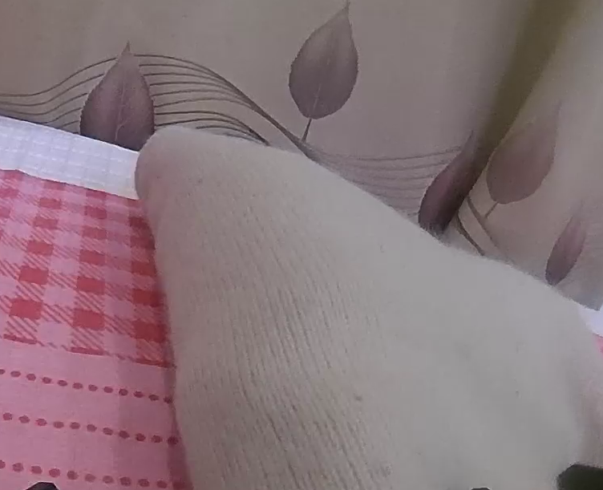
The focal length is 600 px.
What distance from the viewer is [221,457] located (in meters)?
0.138

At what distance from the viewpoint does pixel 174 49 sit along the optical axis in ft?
1.332

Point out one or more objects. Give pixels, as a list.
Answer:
- beige knit garment (353, 392)

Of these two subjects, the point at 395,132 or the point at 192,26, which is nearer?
the point at 192,26

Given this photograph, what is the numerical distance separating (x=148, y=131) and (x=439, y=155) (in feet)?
0.777

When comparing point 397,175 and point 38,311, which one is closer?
point 38,311

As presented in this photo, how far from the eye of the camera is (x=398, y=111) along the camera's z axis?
0.467m

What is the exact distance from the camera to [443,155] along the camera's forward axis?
0.492 metres

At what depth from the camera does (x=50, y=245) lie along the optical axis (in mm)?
261

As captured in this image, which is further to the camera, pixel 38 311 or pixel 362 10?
pixel 362 10

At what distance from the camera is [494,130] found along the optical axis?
19.16 inches

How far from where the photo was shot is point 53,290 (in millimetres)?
231

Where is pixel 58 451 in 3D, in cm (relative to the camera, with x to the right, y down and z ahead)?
(-7.3, 6.0, 15.8)

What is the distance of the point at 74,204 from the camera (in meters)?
0.309

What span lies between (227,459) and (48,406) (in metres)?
0.073

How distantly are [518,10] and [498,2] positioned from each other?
0.021 meters

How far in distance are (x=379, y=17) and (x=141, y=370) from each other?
1.101 feet

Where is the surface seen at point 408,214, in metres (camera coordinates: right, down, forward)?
(0.092, -0.028, 0.507)
